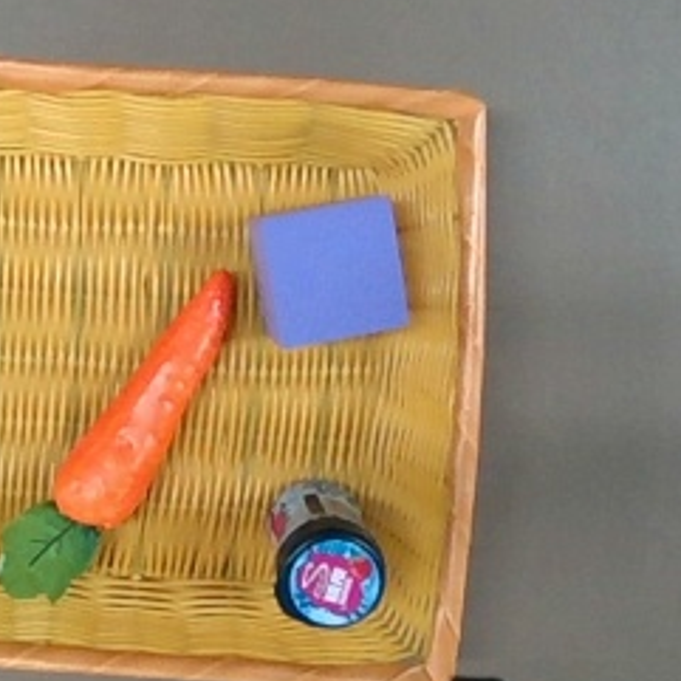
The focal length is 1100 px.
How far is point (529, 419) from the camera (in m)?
0.577
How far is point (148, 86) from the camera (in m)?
0.491
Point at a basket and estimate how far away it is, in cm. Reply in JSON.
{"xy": [66, 202], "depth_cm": 55.3}
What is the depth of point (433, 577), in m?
0.521
